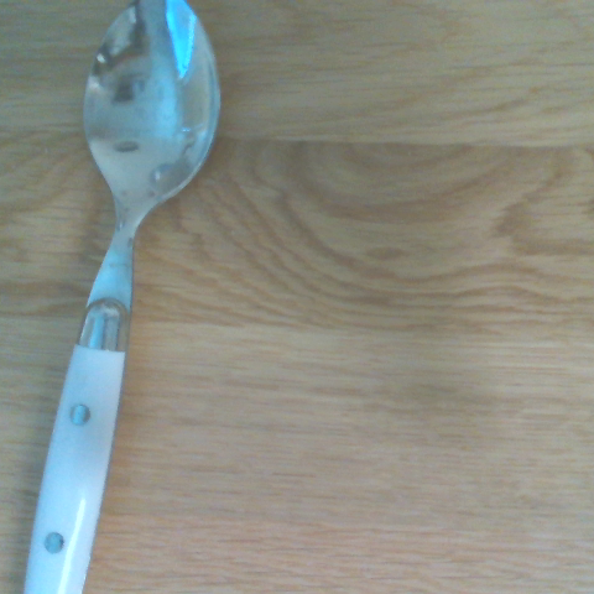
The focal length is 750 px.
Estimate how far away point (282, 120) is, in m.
0.203
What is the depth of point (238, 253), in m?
0.202
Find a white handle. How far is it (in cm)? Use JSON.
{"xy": [82, 442], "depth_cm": 18.4}
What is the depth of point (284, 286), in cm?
20.2
